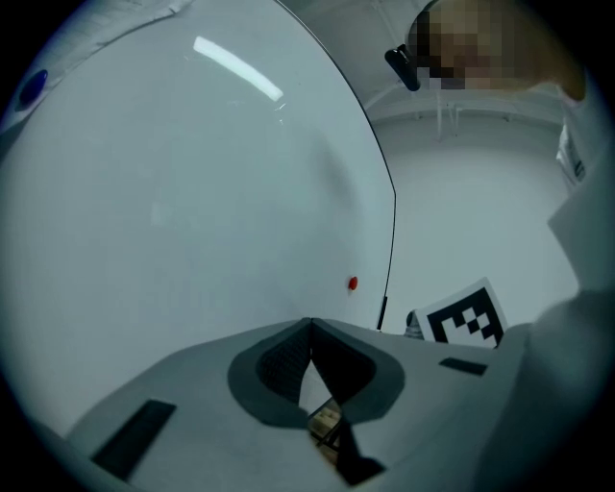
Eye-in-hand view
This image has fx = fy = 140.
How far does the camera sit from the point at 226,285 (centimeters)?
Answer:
around 10.8 centimeters
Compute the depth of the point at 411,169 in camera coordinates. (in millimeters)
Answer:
around 1280 millimeters
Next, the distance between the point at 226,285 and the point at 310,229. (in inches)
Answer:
around 4.7 inches
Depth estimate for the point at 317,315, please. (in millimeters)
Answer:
around 210 millimeters
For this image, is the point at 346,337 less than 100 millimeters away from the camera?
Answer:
yep
